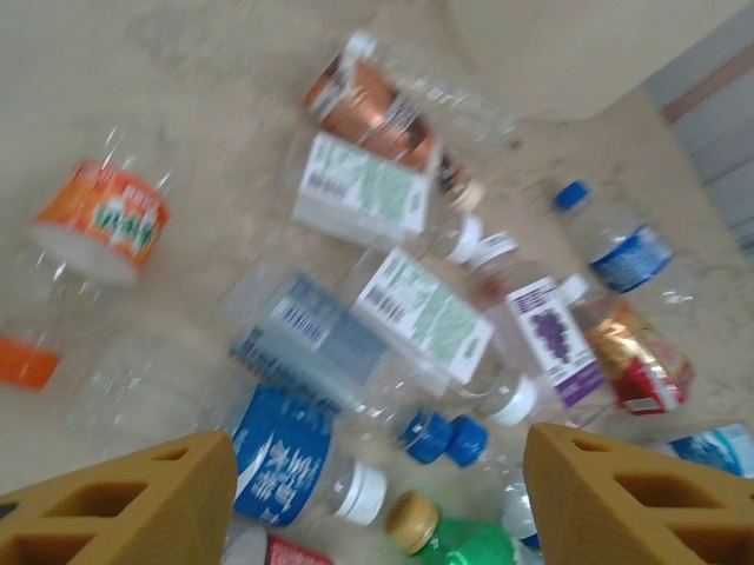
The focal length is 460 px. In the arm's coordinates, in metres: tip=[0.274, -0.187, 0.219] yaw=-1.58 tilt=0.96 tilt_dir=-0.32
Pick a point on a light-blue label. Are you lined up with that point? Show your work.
Light-blue label: at (642, 256)
Spot straight below the gripper: (248, 472)
Offset right in the picture ≈ 0.333 m
Offset up in the picture ≈ 0.193 m
Picture right, in the arm's axes = (cos(yaw), sin(yaw)) = (cos(-1.58), sin(-1.58)) = (-0.009, -1.000)
Picture up, in the arm's axes = (-sin(yaw), cos(yaw)) = (1.000, -0.009)
Move = offset right × picture right + offset up × picture up = 0.333 × (-0.009, -1.000) + 0.193 × (1.000, -0.009) = (0.190, -0.335) m
Goal = tip + move = (0.274, -0.187) + (0.190, -0.335) = (0.464, -0.522) m
Length of the move = √(0.190² + (-0.335)²) = 0.385 m
Lined up (within 0.02 m)? 0.385 ≥ 0.02, so no
